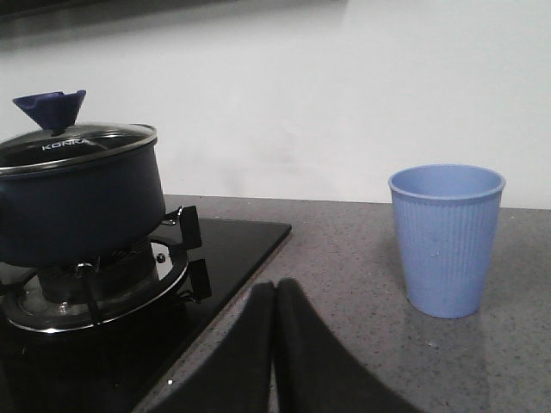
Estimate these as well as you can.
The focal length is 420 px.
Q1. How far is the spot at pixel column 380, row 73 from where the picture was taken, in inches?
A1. The spot at pixel column 380, row 73 sits 21.3in from the camera.

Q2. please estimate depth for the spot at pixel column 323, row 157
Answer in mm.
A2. The z-distance from the camera to the spot at pixel column 323, row 157 is 603mm.

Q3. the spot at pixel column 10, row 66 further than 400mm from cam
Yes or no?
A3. Yes.

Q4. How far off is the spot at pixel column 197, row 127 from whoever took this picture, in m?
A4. Relative to the camera, the spot at pixel column 197, row 127 sits at a depth of 0.662m.

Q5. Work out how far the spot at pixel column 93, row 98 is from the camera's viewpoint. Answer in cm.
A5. The camera sees the spot at pixel column 93, row 98 at a depth of 71.4cm.

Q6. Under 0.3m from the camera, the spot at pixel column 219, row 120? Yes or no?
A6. No.

